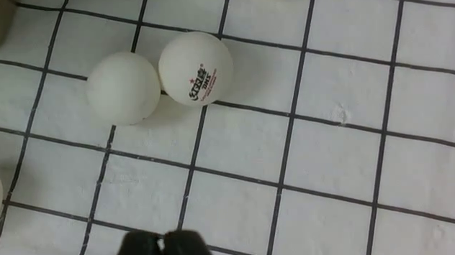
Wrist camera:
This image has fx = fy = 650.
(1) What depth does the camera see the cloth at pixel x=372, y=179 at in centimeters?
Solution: 34.0
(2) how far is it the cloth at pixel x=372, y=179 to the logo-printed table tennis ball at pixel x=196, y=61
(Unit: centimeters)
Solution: 11.1
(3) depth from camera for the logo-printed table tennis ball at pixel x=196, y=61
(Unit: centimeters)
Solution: 33.1
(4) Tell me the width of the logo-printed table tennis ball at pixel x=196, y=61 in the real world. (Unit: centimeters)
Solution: 3.8
